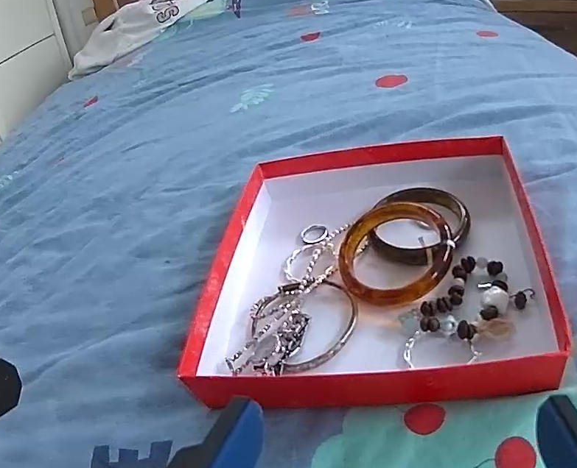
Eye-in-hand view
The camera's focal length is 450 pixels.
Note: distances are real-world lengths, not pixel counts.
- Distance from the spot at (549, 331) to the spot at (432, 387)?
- About 0.074m
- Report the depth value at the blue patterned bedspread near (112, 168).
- About 0.574m
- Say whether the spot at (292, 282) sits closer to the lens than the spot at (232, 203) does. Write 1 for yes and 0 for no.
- 1
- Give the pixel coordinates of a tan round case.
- Not in view
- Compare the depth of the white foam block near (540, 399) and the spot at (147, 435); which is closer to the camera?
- No white foam block in view
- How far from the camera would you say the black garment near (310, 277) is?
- No black garment in view
